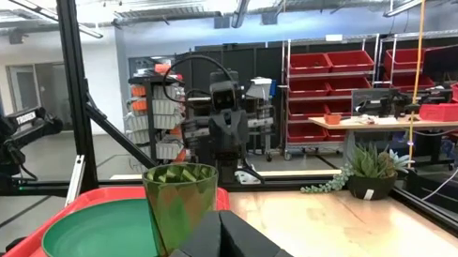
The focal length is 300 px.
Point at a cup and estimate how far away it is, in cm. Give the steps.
Pixel: (190, 192)
Opposite edges: (150, 215), (215, 202)
Size in the image = sqrt((215 - 150)**2 + (215 - 202)**2) = 66 px
Real size ~ 7.3 cm
Distance = focal length * real size / size in the image = 300 * 7.3 / 66 = 33.2 cm
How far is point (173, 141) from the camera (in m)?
2.975
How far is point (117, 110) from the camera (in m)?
5.367
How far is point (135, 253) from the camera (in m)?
0.475
